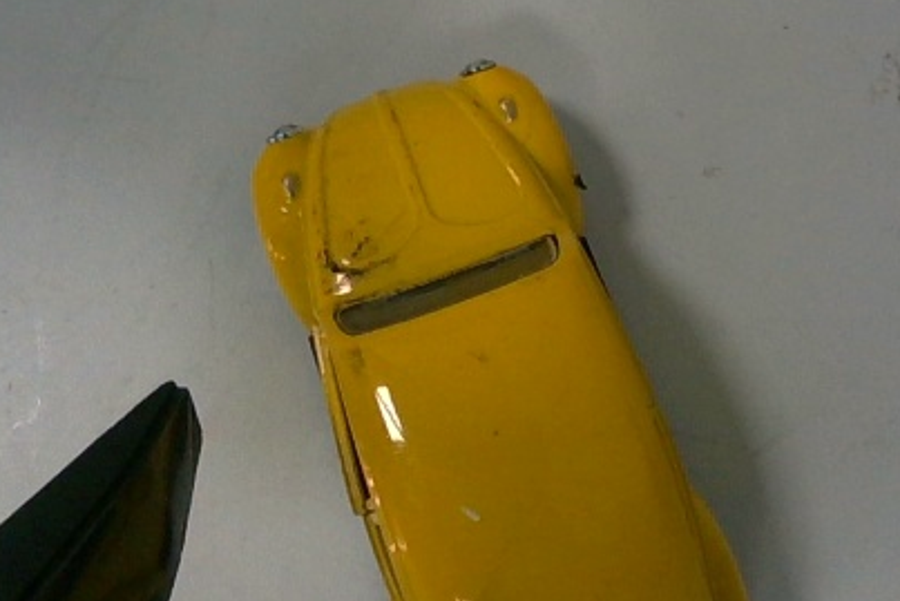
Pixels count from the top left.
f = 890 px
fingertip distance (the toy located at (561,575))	0.8 inches
